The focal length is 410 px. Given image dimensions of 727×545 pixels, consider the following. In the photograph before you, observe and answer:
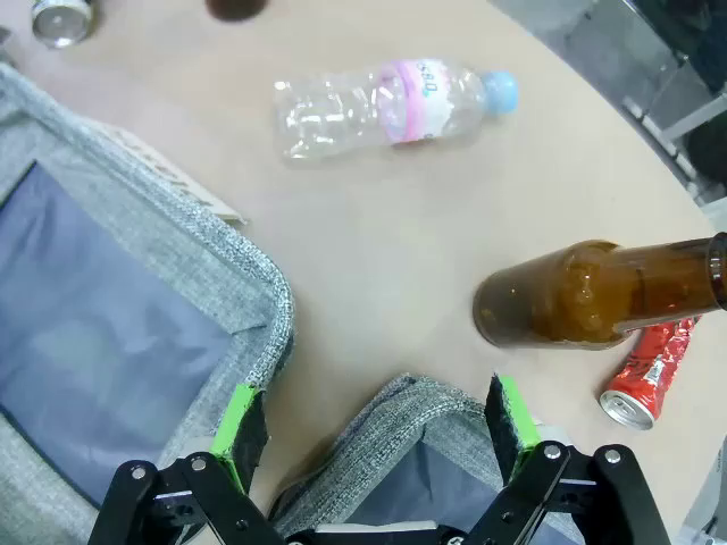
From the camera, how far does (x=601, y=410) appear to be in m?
0.284

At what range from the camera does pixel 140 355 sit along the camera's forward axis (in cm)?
23.4

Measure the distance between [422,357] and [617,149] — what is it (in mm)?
269

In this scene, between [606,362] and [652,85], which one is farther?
[652,85]

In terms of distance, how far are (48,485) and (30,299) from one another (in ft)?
0.432

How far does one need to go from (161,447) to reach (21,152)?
0.242m

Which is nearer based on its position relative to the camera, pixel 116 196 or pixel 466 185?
pixel 116 196

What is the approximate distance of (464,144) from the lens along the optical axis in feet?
0.968

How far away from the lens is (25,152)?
0.225 meters

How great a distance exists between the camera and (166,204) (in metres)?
0.177

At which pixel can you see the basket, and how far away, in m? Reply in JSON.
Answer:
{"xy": [392, 436], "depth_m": 0.177}

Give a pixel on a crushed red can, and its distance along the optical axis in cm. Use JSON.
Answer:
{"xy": [648, 372], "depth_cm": 24.6}

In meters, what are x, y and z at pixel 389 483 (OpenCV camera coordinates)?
(0.016, 0.130, 0.243)

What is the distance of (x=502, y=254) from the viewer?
0.943ft

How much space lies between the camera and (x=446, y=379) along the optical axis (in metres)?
0.269

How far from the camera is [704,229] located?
0.331 metres

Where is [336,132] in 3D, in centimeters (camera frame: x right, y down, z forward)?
(-1.9, -10.6, 28.1)

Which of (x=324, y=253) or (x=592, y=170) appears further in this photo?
(x=592, y=170)

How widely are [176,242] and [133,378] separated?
3.64 inches
